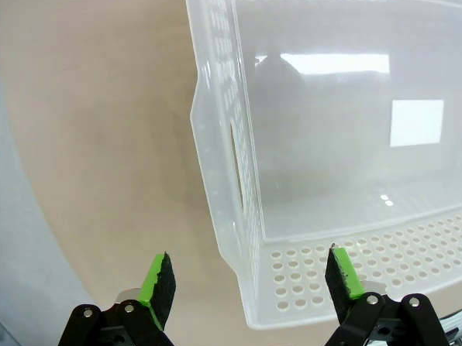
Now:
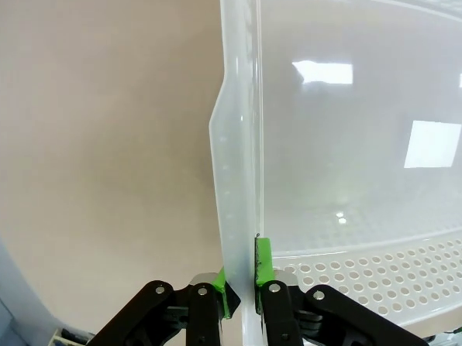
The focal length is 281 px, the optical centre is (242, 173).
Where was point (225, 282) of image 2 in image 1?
on the gripper
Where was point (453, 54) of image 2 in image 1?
out of view
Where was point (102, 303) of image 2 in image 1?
[232, 315]
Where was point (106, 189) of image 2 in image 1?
[305, 151]
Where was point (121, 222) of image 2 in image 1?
[311, 194]
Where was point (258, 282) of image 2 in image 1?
on the gripper
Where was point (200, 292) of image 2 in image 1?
on the gripper
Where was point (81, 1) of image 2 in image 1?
out of view
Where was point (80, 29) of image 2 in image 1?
out of view
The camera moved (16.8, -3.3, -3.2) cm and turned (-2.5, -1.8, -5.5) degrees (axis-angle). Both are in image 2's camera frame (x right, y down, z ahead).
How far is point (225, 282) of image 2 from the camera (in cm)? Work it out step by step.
In image 1: it moves with the camera, so can't triangulate
Estimated depth ≈ 11.0 cm
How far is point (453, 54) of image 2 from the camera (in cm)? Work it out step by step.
In image 1: out of view, so can't triangulate
Estimated depth ≈ 14.2 cm
